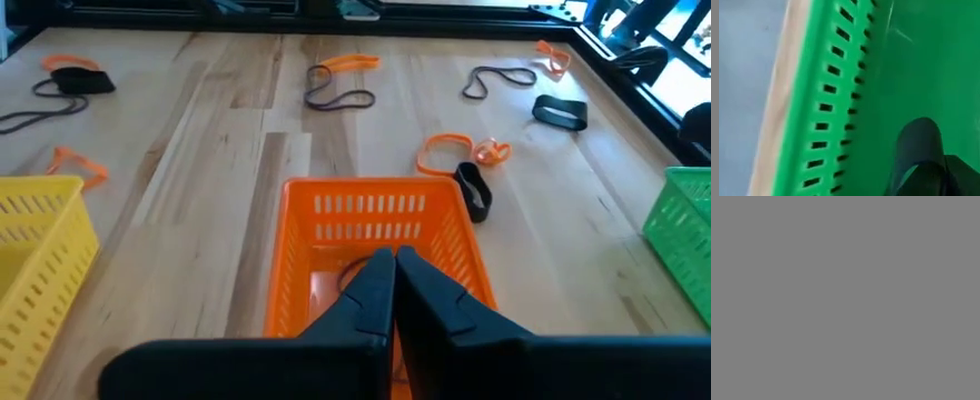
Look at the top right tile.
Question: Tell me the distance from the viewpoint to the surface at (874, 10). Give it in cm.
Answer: I'd estimate 14.1 cm.

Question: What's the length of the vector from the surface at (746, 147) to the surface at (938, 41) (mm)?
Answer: Around 111 mm, point to point.

